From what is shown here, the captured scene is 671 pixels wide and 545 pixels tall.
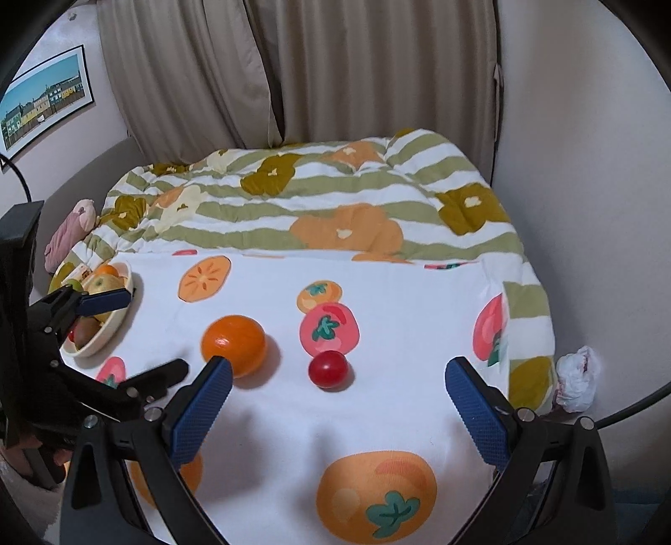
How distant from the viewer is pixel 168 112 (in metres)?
1.016

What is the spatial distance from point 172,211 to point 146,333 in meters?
0.835

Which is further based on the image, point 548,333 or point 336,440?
point 548,333

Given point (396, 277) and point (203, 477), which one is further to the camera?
point (396, 277)

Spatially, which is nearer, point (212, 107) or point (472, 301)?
point (472, 301)

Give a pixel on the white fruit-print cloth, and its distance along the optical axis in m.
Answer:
(399, 398), 0.194 m

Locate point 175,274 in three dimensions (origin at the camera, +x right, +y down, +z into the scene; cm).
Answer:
(-24.3, -1.9, 33.7)

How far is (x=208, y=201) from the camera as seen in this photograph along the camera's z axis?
836 millimetres

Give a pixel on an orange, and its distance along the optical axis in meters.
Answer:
[234, 345], 0.195 meters

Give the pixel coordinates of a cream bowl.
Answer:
(110,325)

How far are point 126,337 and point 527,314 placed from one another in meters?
0.650

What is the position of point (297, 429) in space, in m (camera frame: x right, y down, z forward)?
(-0.031, 0.117, 0.186)

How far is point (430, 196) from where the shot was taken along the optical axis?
2.180 ft

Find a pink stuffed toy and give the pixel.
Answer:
(69,231)

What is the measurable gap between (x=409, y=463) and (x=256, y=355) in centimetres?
15.1

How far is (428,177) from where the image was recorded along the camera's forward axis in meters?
0.772

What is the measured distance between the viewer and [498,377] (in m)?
0.149

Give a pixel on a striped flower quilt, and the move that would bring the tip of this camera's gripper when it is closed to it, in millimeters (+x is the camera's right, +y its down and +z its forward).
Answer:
[336,201], offset (1, -276, 570)

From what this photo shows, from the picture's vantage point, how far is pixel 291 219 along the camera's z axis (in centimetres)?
69.0

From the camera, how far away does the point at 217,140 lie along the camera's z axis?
113.9 centimetres

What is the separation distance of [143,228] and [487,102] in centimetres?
158.0

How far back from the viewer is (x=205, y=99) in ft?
3.075

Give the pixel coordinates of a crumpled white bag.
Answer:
(579, 377)
